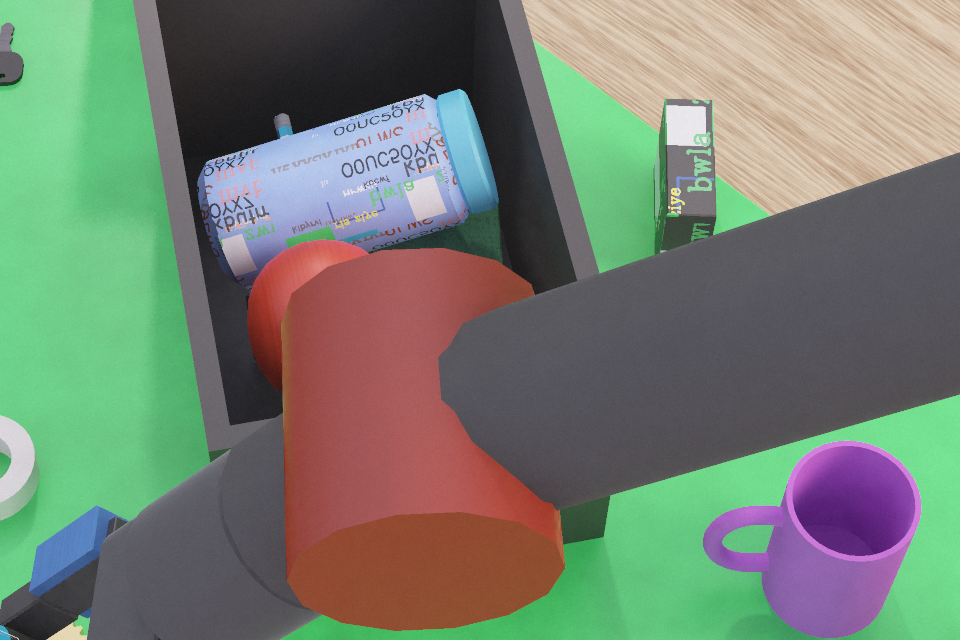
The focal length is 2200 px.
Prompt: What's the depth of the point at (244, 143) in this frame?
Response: 1304 mm, roughly.

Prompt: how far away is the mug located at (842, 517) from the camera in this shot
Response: Looks like 1176 mm.

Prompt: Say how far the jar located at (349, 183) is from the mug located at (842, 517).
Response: Roughly 319 mm.

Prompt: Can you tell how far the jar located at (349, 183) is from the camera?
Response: Looks like 1110 mm.

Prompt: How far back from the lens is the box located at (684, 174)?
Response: I'd estimate 1224 mm.

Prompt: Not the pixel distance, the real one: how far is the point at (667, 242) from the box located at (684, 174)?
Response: Just about 40 mm.

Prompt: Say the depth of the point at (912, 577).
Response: The camera is 1177 mm from the point at (912, 577).

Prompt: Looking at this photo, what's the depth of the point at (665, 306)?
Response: 735 mm, roughly.

